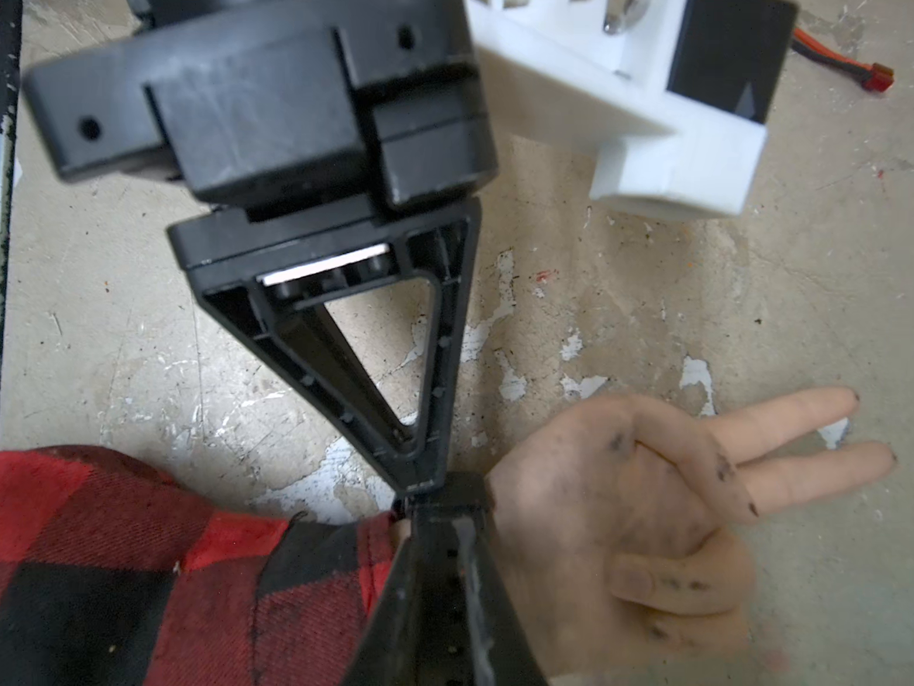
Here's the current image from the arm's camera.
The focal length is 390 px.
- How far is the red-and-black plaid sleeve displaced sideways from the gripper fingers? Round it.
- 10 centimetres to the left
